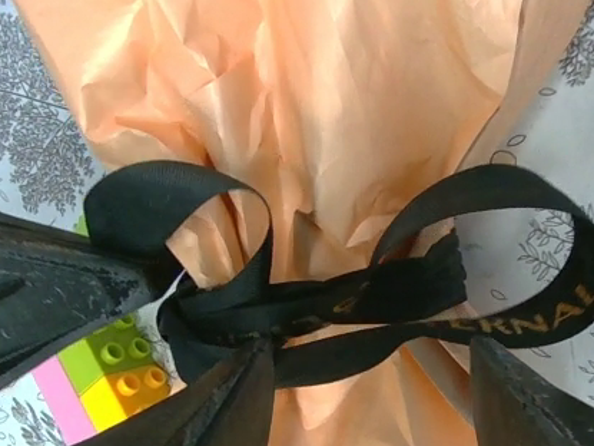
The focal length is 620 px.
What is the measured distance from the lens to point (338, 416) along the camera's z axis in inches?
7.78

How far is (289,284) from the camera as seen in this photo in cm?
17.1

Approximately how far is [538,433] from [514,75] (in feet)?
0.298

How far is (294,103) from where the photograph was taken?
177mm

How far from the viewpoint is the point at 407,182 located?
16.8cm

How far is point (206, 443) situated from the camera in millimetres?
95

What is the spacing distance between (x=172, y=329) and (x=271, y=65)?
80 millimetres

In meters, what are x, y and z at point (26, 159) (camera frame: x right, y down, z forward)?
(-0.140, -0.032, 0.347)

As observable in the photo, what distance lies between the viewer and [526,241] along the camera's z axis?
212 millimetres

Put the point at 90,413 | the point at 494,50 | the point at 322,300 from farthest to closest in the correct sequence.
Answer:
the point at 90,413 > the point at 322,300 > the point at 494,50

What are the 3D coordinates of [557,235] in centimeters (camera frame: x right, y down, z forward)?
(9.1, 0.4, 20.7)

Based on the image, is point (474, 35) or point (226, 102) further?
point (226, 102)

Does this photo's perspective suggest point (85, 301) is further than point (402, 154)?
Yes

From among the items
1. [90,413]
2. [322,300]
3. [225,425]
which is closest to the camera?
[225,425]

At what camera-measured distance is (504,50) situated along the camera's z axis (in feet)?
0.463

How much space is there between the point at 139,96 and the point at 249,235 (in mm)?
56

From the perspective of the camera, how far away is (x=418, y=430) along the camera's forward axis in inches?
6.85

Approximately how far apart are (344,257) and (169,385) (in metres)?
0.150

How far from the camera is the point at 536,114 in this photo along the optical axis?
213 mm

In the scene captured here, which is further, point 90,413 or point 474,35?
point 90,413

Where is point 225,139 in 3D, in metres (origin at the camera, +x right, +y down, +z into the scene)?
(-0.021, -0.024, 0.192)

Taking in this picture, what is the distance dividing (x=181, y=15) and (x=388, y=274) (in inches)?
3.76

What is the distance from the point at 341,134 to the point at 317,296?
0.143 feet
